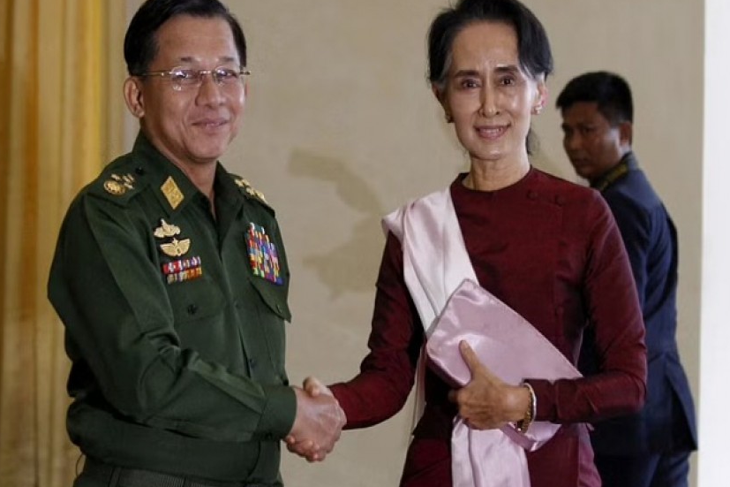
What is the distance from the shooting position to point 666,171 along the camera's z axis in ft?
19.1

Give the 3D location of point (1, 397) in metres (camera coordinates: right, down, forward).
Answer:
(-0.97, 0.41, 5.88)

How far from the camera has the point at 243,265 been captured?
12.6 ft

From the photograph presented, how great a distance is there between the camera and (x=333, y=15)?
568 centimetres

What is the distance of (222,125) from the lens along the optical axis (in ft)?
12.5

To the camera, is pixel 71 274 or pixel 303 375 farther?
pixel 303 375

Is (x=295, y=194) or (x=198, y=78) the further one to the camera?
(x=295, y=194)

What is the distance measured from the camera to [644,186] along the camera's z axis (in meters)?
5.78

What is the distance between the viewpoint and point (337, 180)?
223 inches

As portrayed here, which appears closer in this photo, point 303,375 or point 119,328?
point 119,328

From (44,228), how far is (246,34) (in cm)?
82

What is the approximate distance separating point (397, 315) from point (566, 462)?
42cm

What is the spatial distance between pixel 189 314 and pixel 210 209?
0.86 ft

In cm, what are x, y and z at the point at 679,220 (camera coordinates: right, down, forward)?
(83, -6, 581)

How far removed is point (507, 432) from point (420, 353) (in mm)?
279

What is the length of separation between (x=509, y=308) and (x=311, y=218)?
6.43 feet

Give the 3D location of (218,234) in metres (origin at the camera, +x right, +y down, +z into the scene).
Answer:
(-0.25, -0.02, 3.81)

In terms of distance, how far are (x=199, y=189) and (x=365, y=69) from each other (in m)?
1.93

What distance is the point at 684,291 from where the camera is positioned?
5.77 m

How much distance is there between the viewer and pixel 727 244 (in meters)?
5.78

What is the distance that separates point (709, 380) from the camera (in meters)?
5.76
